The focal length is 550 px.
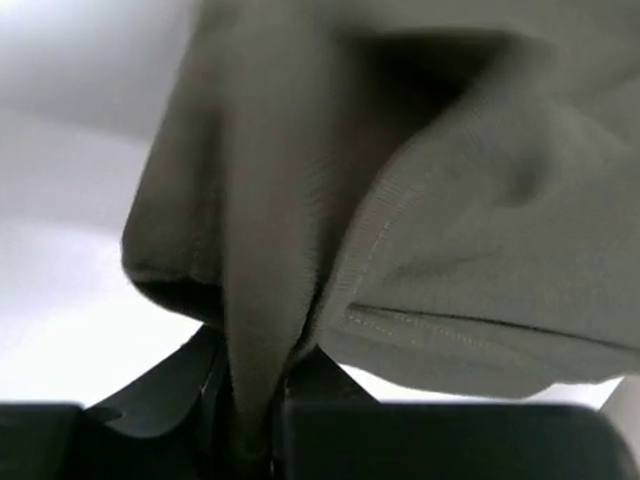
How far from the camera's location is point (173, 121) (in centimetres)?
22.1

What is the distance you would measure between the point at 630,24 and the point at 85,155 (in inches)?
11.15

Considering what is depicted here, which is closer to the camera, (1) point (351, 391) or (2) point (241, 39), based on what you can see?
(1) point (351, 391)

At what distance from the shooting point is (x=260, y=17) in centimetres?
21.0

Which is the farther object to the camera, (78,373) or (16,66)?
(78,373)

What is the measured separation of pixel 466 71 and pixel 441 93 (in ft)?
0.050

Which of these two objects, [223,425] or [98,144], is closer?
[223,425]

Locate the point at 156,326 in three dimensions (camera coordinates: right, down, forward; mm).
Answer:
(-109, 57, 355)

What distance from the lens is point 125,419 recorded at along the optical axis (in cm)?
6.8

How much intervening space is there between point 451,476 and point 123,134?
285mm

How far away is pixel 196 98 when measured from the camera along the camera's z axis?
21.8 cm

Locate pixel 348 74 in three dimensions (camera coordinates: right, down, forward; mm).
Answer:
(11, -67, 226)

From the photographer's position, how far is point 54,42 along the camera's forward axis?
0.247 metres

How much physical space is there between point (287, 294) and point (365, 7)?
0.468 feet

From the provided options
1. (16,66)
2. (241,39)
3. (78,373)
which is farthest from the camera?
(78,373)

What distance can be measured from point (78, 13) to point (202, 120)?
0.090 m

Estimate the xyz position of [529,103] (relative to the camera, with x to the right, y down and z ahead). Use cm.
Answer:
(10.0, -6.6, 27.1)

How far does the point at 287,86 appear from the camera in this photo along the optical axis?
0.694ft

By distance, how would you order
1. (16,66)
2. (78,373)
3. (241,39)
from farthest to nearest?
(78,373), (16,66), (241,39)

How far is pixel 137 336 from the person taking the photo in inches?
13.85

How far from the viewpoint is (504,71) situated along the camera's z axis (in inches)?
10.21

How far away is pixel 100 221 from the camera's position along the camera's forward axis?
0.302 meters

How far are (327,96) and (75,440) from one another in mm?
195
